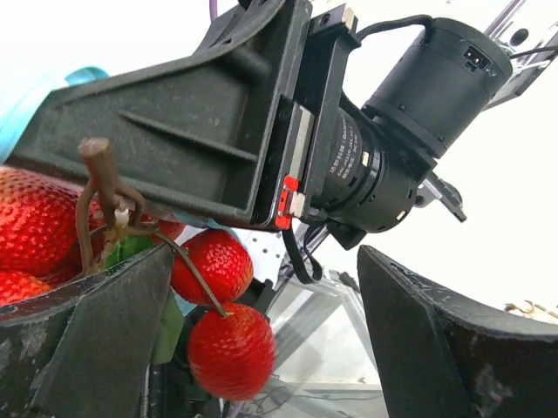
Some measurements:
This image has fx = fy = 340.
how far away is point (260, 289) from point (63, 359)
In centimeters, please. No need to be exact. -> 31
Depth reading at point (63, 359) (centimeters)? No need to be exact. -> 7
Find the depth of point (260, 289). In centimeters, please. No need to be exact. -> 37
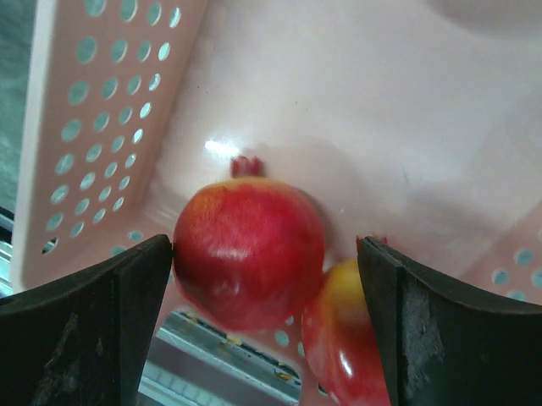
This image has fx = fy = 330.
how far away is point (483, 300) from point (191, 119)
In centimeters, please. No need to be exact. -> 16
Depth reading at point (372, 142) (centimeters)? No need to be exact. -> 17
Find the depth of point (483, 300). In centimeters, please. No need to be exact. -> 7
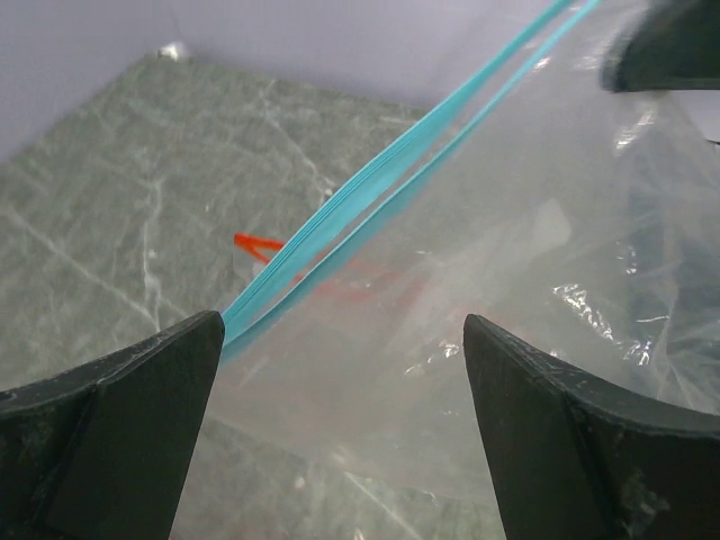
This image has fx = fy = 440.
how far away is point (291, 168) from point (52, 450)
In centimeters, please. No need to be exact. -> 47
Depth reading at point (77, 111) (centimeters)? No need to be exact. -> 58
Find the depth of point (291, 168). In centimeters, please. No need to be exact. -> 52
